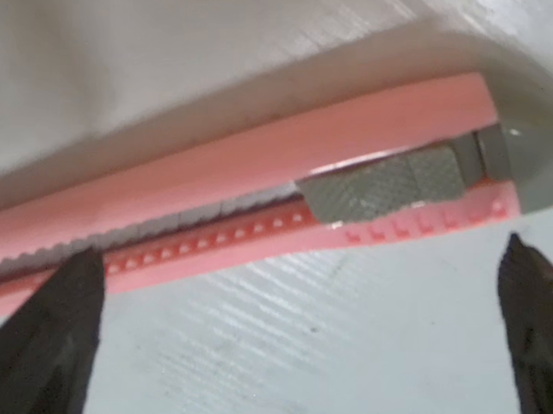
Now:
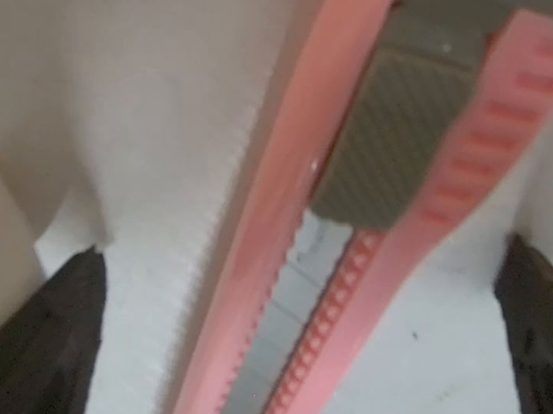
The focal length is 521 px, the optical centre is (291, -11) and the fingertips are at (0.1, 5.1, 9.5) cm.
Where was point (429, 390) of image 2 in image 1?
[321, 263]
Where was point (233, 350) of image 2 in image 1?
[133, 219]
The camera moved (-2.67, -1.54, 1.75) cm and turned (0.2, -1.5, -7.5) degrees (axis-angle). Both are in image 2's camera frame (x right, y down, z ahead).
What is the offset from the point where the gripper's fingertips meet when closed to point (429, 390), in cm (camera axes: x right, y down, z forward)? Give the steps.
Same point in image 1: (321, 263)
Lens distortion: small
Corrected for the turn = (321, 263) rotated by (-0.2, 1.5, 7.5) degrees = (298, 268)
Disparity in x = 298 - 429 = -131 px
Pixels from centre = 298 - 291 = 7 px
Depth = (focal length · move right - pixels from centre · move ahead) / disparity = (521 · (-2.67) - 7 · 1.75) / (-131) = (-1391.07 - 12.25) / (-131) = -1403.32 / (-131) = 10.7 cm
Right of the camera ≈ 2.8 cm
Down from the camera ≈ 7.7 cm
Offset = (right, down, depth) - fingertips = (2.8, 7.7, 10.7) - (0.1, 5.1, 9.5) = (2.7, 2.6, 1.2) cm
If I closed now, would that point be between the fingertips? no
